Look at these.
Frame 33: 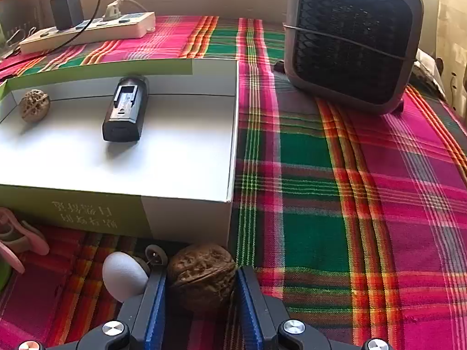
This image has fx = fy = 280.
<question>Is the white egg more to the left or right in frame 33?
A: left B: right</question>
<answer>A: left</answer>
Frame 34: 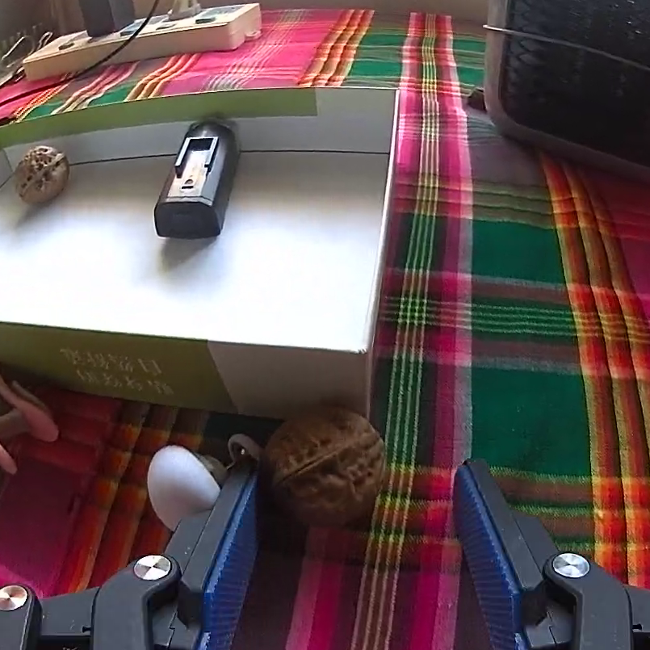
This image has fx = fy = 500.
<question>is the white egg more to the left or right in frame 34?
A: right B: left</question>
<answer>B: left</answer>
